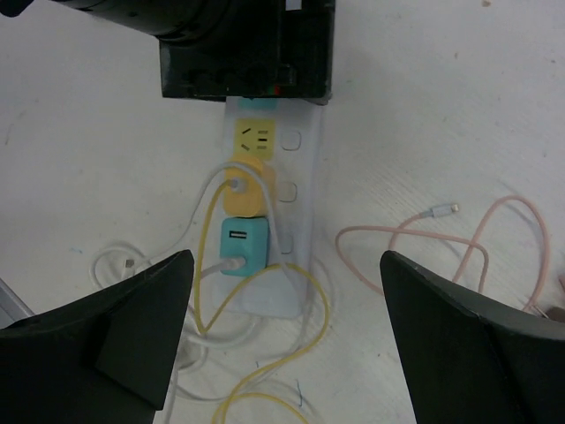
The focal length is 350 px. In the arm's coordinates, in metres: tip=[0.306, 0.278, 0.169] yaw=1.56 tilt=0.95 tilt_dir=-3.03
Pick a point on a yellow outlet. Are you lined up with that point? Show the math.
Yellow outlet: at (253, 139)
Where the gripper would land if lowered straight down: (318, 249)
Error right in the picture ~ -0.050 m
Error up in the picture ~ 0.090 m
Picture right, in the arm's axes = (cos(yaw), sin(yaw)) = (cos(1.56), sin(1.56)) = (0.011, 1.000)
Picture up, in the arm's axes = (-sin(yaw), cos(yaw)) = (-1.000, 0.011)
Move = error right * picture right + error up * picture up = -0.050 * (0.011, 1.000) + 0.090 * (-1.000, 0.011) = (-0.091, -0.049) m
New position = tip + move = (0.306, 0.278) + (-0.091, -0.049) = (0.215, 0.229) m
Length of the move = sqrt((-0.091)**2 + (-0.049)**2) = 0.103 m
Lined up (within 0.02 m)? 0.103 >= 0.02, so no
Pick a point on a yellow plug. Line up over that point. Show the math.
Yellow plug: at (245, 203)
Where the gripper would land if lowered straight down: (318, 249)
Error right in the picture ~ -0.044 m
Error up in the picture ~ 0.034 m
Picture right, in the arm's axes = (cos(yaw), sin(yaw)) = (cos(1.56), sin(1.56)) = (0.011, 1.000)
Picture up, in the arm's axes = (-sin(yaw), cos(yaw)) = (-1.000, 0.011)
Move = error right * picture right + error up * picture up = -0.044 * (0.011, 1.000) + 0.034 * (-1.000, 0.011) = (-0.034, -0.044) m
New position = tip + move = (0.306, 0.278) + (-0.034, -0.044) = (0.272, 0.234) m
Length of the move = sqrt((-0.034)**2 + (-0.044)**2) = 0.056 m
Lined up to begin with (within 0.02 m)? 0.056 >= 0.02, so no
